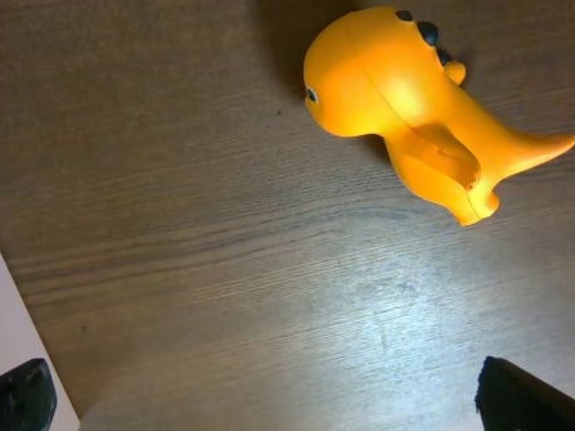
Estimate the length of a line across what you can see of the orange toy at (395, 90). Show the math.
True size: about 12.6 cm
Endpoints: (322, 32), (505, 177)
Size in pixels = sqrt((505 - 322)^2 + (177 - 32)^2) = 233 px
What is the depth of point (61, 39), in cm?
22.8
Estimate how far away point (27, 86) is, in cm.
23.3
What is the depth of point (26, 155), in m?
0.244
